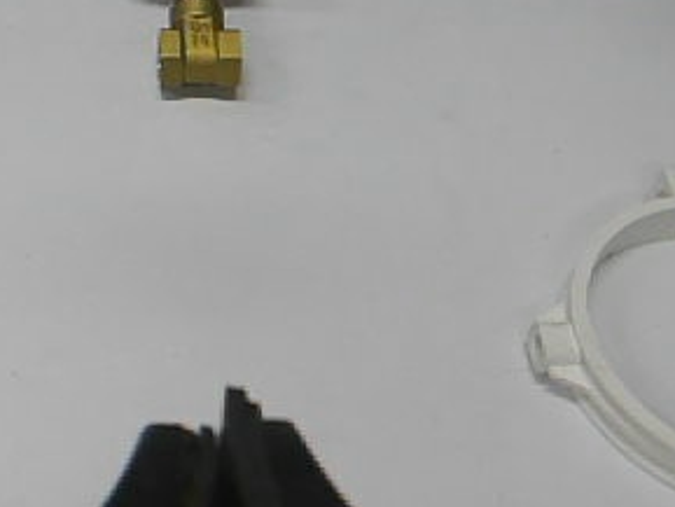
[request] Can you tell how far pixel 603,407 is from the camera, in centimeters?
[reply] roughly 40.2 cm
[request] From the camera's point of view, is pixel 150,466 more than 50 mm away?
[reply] yes
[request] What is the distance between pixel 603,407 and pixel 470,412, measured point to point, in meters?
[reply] roughly 0.044 m
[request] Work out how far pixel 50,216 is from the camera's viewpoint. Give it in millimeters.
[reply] roughly 427 mm
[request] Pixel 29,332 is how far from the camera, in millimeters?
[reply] roughly 395 mm
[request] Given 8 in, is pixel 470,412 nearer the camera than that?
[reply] no
